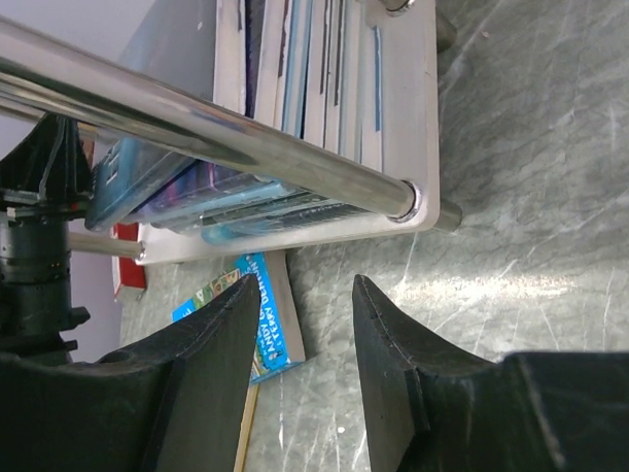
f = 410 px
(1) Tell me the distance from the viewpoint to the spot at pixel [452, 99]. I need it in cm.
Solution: 33.1cm
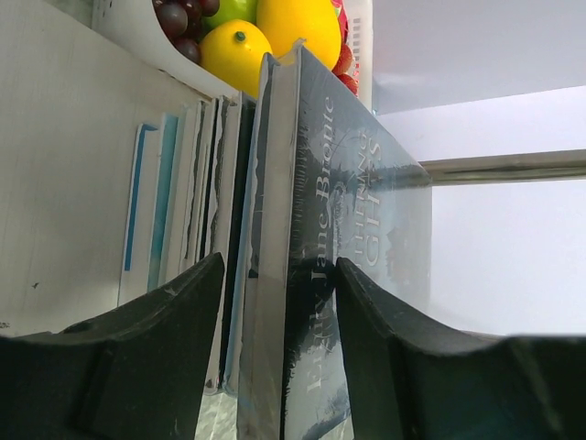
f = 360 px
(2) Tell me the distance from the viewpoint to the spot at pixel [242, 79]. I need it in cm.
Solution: 25.1cm
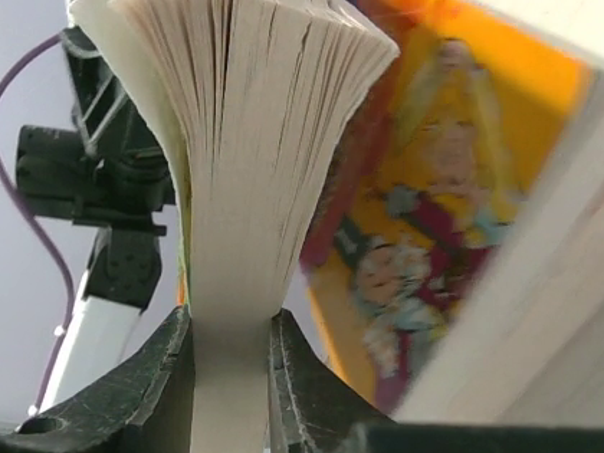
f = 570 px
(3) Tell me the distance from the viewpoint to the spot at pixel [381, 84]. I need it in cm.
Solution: 21.2cm
